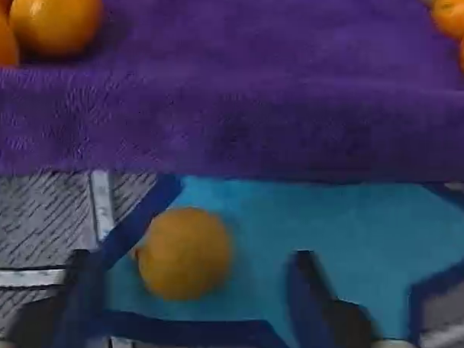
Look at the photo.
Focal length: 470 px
To widen the gap between the small tan-brown round fruit seen at (185, 254) and the orange seen at (57, 3), which way in the picture should the small tan-brown round fruit seen at (185, 254) be slid, left or right?
Answer:
right
If a robot used the orange seen at (57, 3)'s position as its estimate of where the small tan-brown round fruit seen at (185, 254) is, which way would that estimate be off in the image, right or left?
Answer:
left
